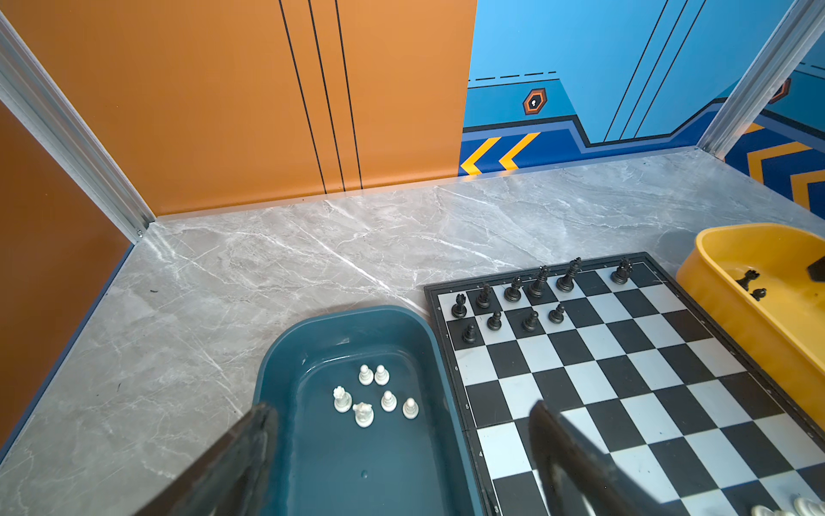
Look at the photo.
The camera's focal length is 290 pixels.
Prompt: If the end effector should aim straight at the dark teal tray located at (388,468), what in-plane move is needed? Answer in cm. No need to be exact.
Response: Left: 1 centimetre / down: 19 centimetres.

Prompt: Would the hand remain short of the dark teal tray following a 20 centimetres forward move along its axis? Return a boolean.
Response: False

